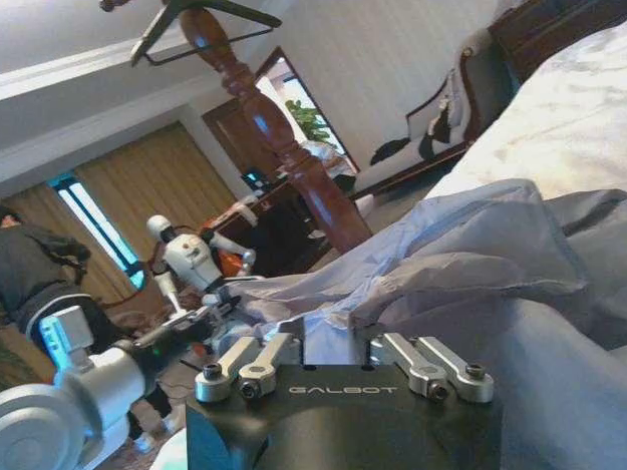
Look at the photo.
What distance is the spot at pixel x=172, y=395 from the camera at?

Its depth is about 280 cm.

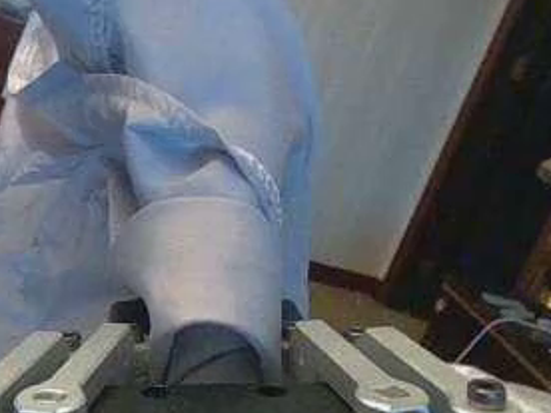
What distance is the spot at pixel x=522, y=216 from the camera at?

Its depth is about 373 cm.

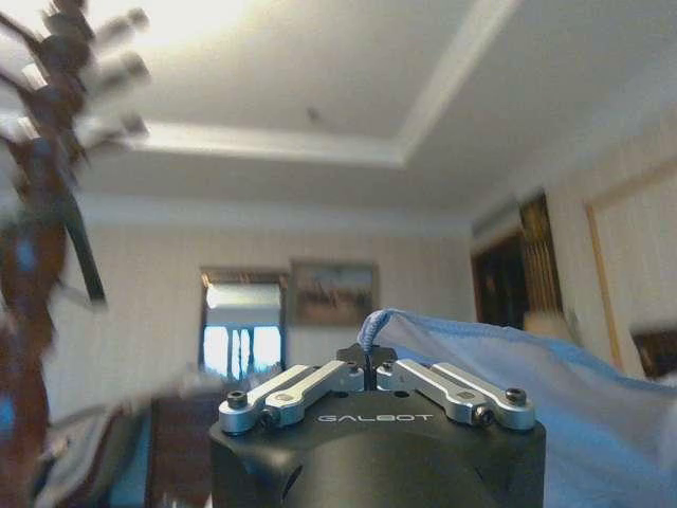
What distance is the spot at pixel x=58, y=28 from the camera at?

Its depth is about 66 cm.

